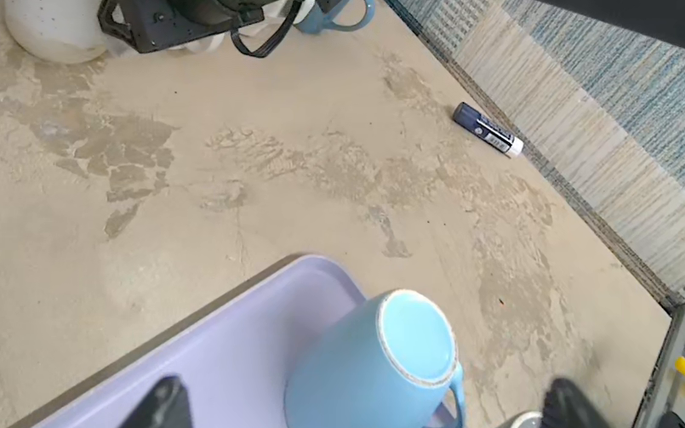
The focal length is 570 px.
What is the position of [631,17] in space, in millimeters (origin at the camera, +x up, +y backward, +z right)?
(93, -271, 148)

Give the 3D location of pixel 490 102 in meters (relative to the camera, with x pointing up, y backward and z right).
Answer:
(0.159, -0.837, 0.223)

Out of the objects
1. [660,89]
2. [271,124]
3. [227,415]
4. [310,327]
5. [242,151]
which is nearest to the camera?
[227,415]

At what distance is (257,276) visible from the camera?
0.47 metres

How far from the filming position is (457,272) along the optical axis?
57.5 centimetres

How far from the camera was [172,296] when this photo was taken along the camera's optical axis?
0.42 meters

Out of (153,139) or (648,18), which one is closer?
(648,18)

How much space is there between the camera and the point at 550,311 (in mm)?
614

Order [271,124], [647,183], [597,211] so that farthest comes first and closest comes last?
[597,211] → [647,183] → [271,124]

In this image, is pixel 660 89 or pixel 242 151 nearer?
pixel 242 151

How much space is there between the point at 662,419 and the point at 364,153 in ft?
1.25

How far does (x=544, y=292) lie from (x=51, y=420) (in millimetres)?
465

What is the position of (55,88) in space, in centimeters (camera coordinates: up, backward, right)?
(9.8, -46.7, -23.1)

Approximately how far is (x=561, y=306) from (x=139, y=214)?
43.1cm

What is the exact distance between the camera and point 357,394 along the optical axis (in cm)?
36.5

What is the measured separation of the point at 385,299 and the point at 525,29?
0.55 meters

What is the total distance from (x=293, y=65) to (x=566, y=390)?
58.1 centimetres

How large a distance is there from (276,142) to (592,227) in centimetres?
46.1

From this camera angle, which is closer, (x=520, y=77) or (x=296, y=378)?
(x=296, y=378)

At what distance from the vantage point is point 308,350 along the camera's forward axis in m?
0.42

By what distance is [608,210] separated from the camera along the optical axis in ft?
2.57

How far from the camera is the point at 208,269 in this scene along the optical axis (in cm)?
44.9

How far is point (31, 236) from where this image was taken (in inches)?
15.70
